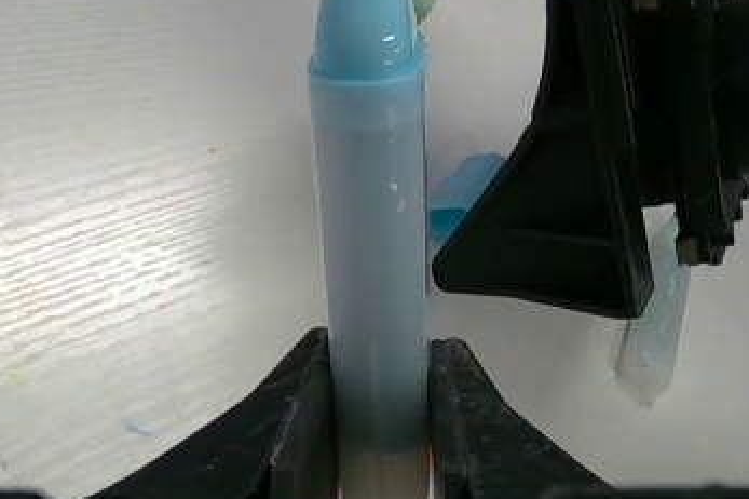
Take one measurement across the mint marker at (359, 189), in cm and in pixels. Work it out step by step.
Physical size ≈ 1.3 cm
Opposite edges: (319, 190), (424, 189)
Apparent size = √((424 − 319)² + (190 − 189)²) = 105 px
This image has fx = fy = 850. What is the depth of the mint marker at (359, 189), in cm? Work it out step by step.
Distance = focal length × physical size ÷ apparent size = 850 × 1.3 ÷ 105 = 10.5 cm
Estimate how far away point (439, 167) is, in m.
0.34
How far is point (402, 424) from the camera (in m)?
0.12
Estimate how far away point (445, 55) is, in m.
0.38
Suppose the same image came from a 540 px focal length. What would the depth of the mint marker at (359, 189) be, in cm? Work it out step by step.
Distance = focal length × physical size ÷ apparent size = 540 × 1.3 ÷ 105 = 6.7 cm
